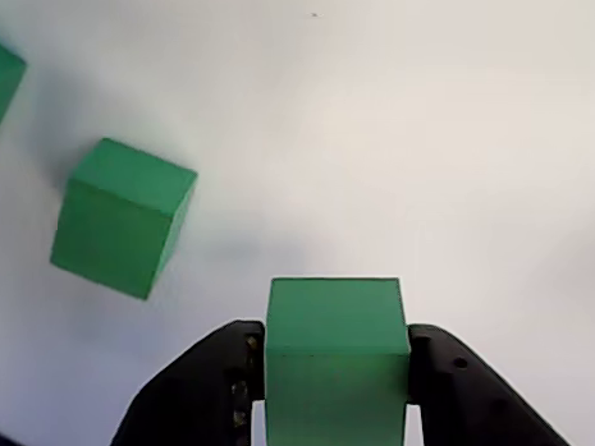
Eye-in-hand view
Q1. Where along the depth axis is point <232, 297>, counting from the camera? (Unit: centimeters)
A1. 17.6 cm

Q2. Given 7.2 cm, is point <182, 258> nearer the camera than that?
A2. No

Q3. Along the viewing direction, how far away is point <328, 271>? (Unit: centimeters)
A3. 16.9 cm

